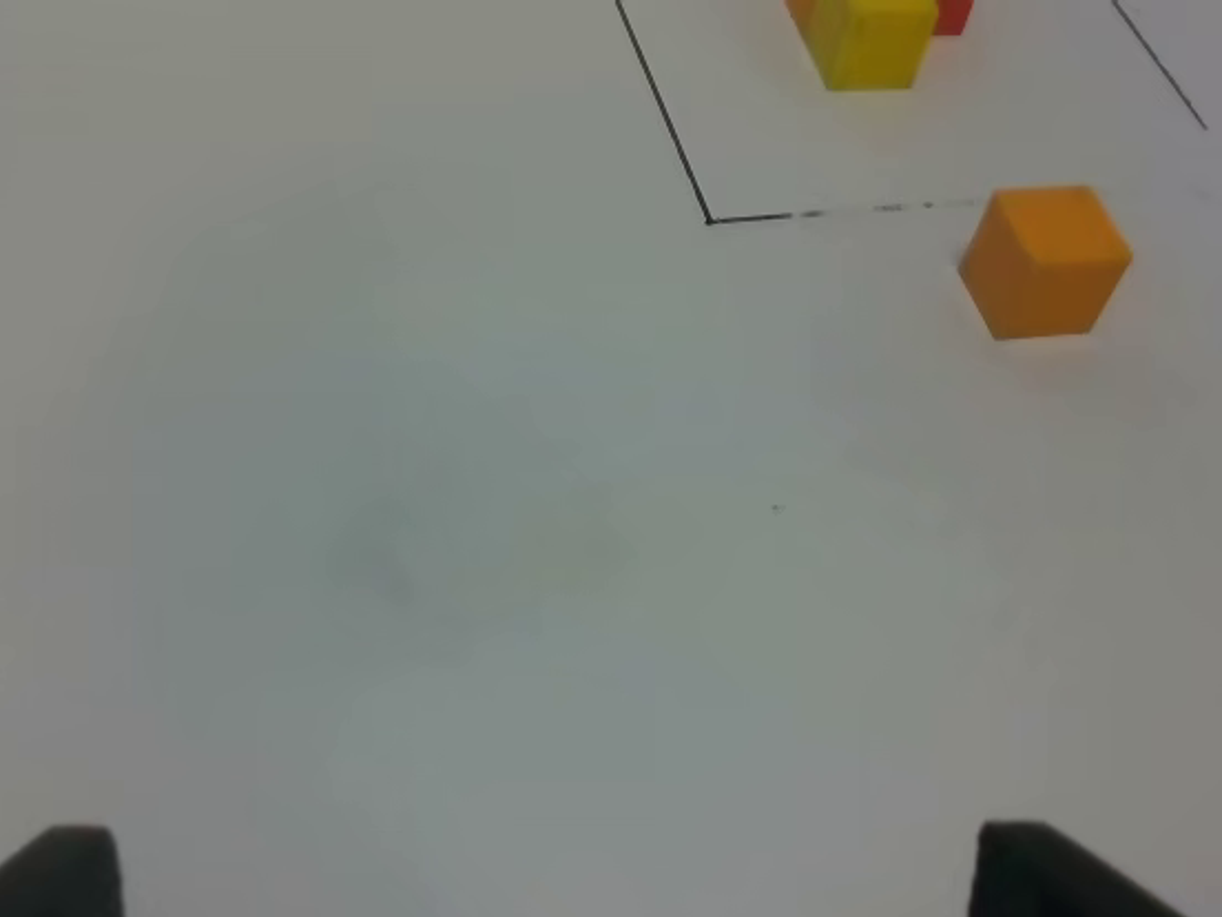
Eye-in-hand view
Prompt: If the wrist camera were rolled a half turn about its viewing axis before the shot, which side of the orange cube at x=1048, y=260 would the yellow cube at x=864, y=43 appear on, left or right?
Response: right

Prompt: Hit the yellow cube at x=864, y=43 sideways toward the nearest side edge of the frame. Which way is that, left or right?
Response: right

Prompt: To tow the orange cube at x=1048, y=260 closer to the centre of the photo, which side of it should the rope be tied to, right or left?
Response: left

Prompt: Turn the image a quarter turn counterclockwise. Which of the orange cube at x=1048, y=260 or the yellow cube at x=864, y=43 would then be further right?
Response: the orange cube

